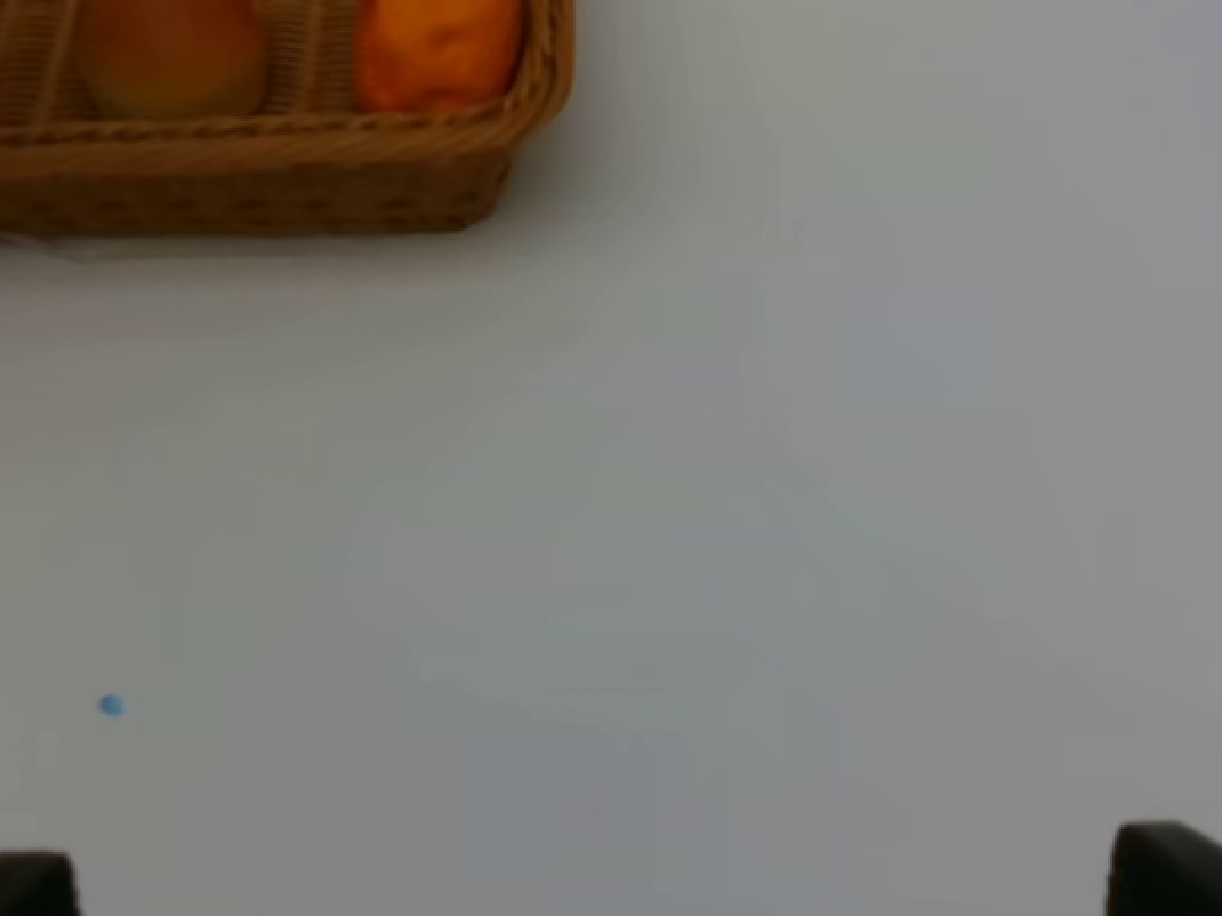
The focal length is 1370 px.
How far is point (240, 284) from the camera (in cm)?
48.7
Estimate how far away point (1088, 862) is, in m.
0.37
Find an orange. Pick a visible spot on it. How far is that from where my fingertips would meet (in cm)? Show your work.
Where the fingertips would meet: pixel (598, 911), depth ~ 12.0 cm
Orange: pixel (428, 55), depth ~ 44.4 cm
Forward = object depth - fingertip depth = 44.4 - 12.0 = 32.4 cm
Right of the fingertips ~ -4.2 cm
Down from the fingertips ~ -19.1 cm
Total distance = sqrt(forward**2 + right**2 + down**2) = sqrt(32.4**2 + (-4.2)**2 + (-19.1)**2) = 37.8 cm
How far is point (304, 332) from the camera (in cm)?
47.4
